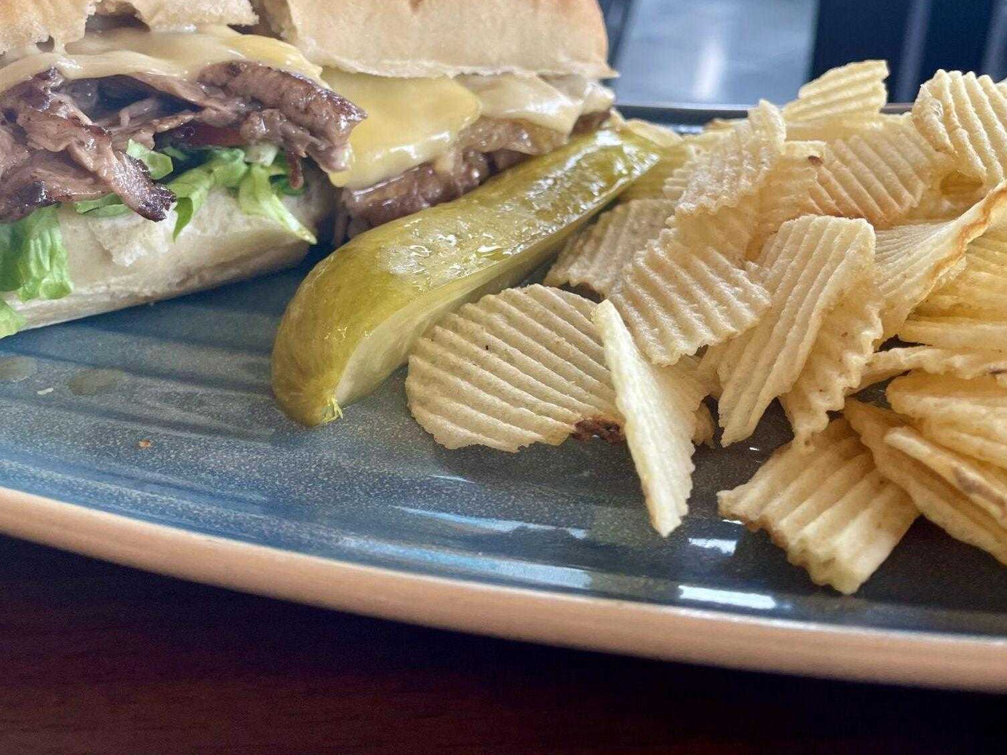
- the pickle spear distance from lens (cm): 33.9
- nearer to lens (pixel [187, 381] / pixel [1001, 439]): pixel [1001, 439]
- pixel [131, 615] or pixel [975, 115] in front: pixel [131, 615]
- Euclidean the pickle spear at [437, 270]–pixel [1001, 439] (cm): 13.2
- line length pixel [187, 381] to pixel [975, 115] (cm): 17.8
